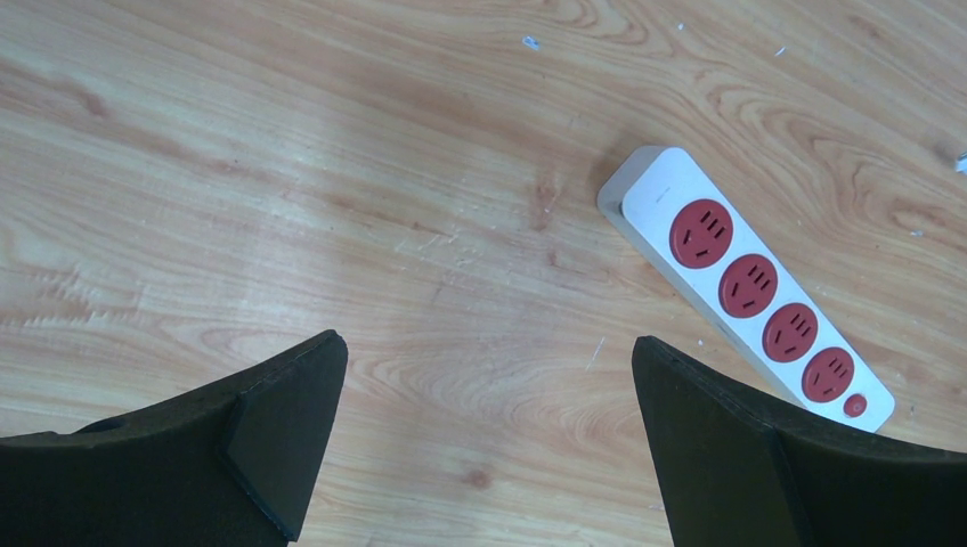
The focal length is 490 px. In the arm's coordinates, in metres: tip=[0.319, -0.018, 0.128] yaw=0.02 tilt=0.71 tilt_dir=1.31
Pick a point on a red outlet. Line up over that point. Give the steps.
Red outlet: pixel (699, 236)
Where the gripper would land: (443, 271)
Error right in the picture ≈ 0.129 m
Error up in the picture ≈ 0.020 m
Picture right, in the arm's axes = (cos(yaw), sin(yaw)) = (cos(0.02), sin(0.02)) = (1.000, 0.020)
Picture up, in the arm's axes = (-sin(yaw), cos(yaw)) = (-0.020, 1.000)
Move = error right × picture right + error up × picture up = 0.129 × (1.000, 0.020) + 0.020 × (-0.020, 1.000) = (0.129, 0.023) m
New position = tip + move = (0.319, -0.018) + (0.129, 0.023) = (0.448, 0.005) m
Length of the move = √(0.129² + 0.023²) = 0.131 m
Lined up already (within 0.02 m)? 0.131 ≥ 0.02, so no
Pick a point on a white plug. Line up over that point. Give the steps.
White plug: pixel (663, 204)
Where the gripper would land: (443, 271)
Error right in the picture ≈ 0.108 m
Error up in the picture ≈ 0.037 m
Picture right, in the arm's axes = (cos(yaw), sin(yaw)) = (cos(0.02), sin(0.02)) = (1.000, 0.020)
Picture up, in the arm's axes = (-sin(yaw), cos(yaw)) = (-0.020, 1.000)
Move = error right × picture right + error up × picture up = 0.108 × (1.000, 0.020) + 0.037 × (-0.020, 1.000) = (0.107, 0.039) m
New position = tip + move = (0.319, -0.018) + (0.107, 0.039) = (0.426, 0.021) m
Length of the move = √(0.107² + 0.039²) = 0.114 m
Lined up already (within 0.02 m)? 0.114 ≥ 0.02, so no
